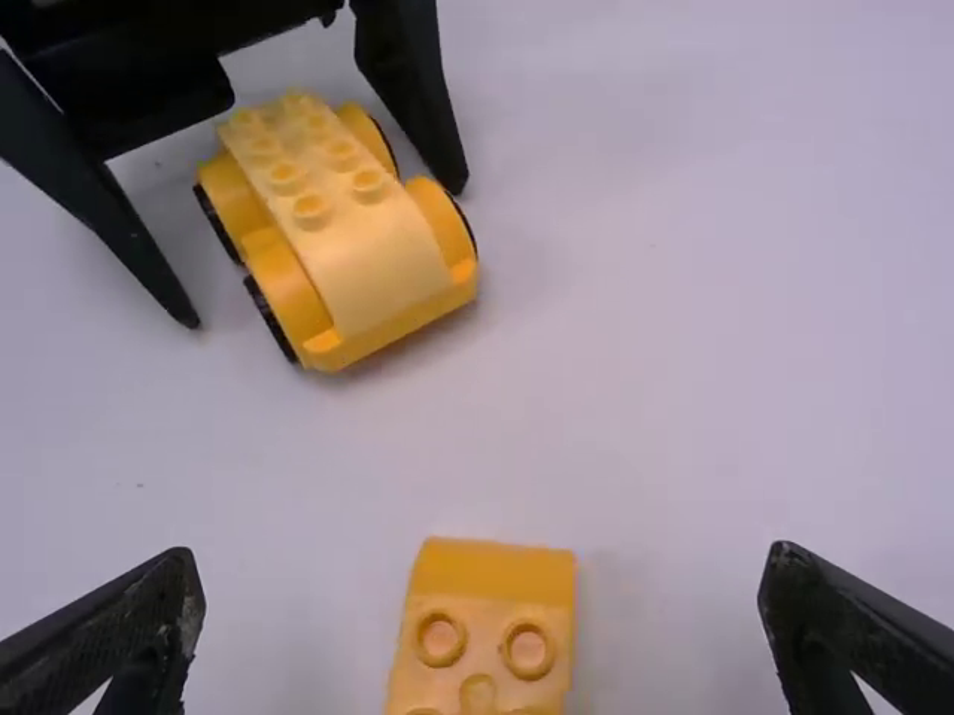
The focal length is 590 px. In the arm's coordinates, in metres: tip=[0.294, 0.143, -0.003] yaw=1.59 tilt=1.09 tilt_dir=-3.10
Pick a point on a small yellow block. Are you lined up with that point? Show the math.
Small yellow block: at (485, 598)
Spot straight below the gripper: (488, 604)
Gap right in the image ≈ 0.000 m
Gap up in the image ≈ 0.001 m
Image right, in the arm's axes = (cos(yaw), sin(yaw)) = (cos(1.59), sin(1.59)) = (-0.019, 1.000)
Image up, in the arm's axes = (-sin(yaw), cos(yaw)) = (-1.000, -0.019)
Move = gap right × image right + gap up × image up = 0.000 × (-0.019, 1.000) + 0.001 × (-1.000, -0.019) = (-0.001, 0.000) m
Goal = tip + move = (0.294, 0.143) + (-0.001, 0.000) = (0.293, 0.143) m
Length of the move = √((-0.001)² + 0.000²) = 0.001 m
Lined up (within 0.02 m)? 0.001 < 0.02, so yes
